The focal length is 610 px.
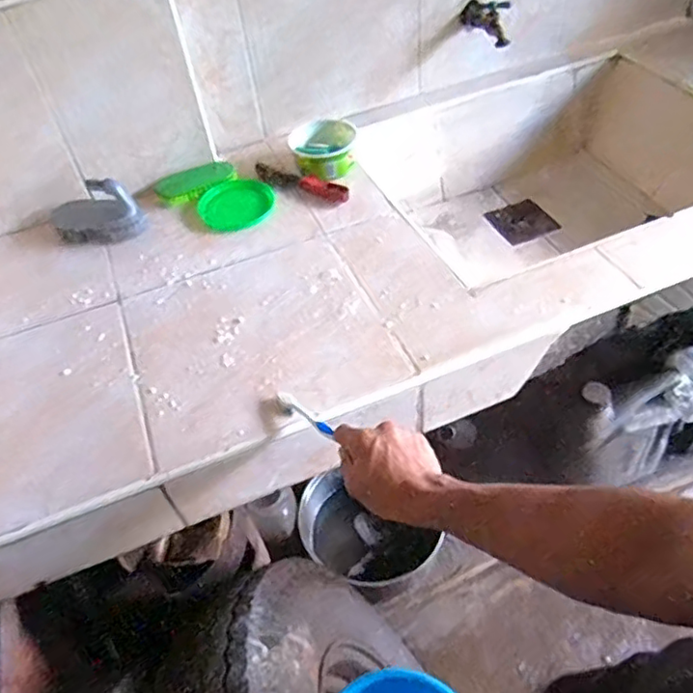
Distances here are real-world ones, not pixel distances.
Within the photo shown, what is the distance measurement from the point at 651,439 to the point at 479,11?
936 mm

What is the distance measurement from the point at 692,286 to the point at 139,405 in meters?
0.731

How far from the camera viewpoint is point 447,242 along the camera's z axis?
116.4cm

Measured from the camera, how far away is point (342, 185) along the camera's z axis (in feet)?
3.195

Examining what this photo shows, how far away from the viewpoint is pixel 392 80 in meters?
1.182

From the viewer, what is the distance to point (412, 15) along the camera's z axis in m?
1.106

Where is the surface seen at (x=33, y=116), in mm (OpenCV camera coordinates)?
(-467, -343, 912)

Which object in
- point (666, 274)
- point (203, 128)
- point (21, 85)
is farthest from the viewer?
point (203, 128)

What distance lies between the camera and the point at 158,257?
910 mm

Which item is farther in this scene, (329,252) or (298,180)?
(298,180)

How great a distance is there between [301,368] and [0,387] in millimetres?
380

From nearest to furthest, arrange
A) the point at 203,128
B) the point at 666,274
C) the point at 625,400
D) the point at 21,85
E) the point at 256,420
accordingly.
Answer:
the point at 256,420 → the point at 666,274 → the point at 21,85 → the point at 203,128 → the point at 625,400

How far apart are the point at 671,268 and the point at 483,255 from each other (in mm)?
390

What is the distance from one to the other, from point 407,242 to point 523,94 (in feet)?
2.160

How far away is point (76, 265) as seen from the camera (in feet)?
2.996

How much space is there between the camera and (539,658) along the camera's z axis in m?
1.262

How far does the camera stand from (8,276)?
922 millimetres

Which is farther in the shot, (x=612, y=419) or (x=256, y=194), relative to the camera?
(x=612, y=419)

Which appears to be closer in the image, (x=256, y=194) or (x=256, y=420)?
(x=256, y=420)

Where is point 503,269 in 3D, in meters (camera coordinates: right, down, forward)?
(0.285, -0.139, 1.113)

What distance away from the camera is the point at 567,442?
4.158 feet

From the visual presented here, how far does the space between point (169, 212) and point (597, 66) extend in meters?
0.909

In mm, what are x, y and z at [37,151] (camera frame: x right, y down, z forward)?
(-475, -300, 941)
